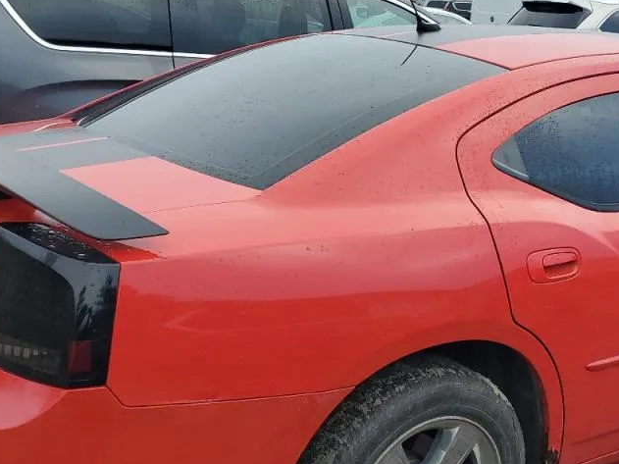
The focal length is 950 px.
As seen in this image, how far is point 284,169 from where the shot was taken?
242cm

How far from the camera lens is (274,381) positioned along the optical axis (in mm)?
2087

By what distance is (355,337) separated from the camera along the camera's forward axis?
7.11 feet

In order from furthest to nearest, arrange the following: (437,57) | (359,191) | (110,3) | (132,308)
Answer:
(110,3) > (437,57) > (359,191) > (132,308)

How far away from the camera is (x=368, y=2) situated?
20.7 ft

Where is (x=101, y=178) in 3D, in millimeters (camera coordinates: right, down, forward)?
(-524, -137, 2496)

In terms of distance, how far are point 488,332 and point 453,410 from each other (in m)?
0.22

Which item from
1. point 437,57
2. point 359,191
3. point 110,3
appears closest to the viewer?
point 359,191

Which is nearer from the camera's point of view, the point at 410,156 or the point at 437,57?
the point at 410,156

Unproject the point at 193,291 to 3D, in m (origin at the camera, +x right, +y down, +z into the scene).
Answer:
(-0.24, 0.12, 2.00)

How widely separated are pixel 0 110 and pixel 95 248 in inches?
121

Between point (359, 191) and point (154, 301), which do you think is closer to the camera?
point (154, 301)

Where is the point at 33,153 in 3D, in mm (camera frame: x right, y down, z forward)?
(-768, -221, 2783)

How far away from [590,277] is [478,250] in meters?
0.41

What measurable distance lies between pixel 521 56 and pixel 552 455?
1.20 meters

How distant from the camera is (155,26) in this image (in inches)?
215

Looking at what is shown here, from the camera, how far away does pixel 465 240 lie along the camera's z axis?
7.74 feet

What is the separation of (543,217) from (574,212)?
0.13m

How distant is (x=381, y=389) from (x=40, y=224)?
33.8 inches

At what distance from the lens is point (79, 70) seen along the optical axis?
16.6 ft

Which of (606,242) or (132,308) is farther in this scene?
(606,242)

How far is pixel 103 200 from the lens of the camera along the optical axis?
2.09m

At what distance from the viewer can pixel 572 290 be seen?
2.53 metres
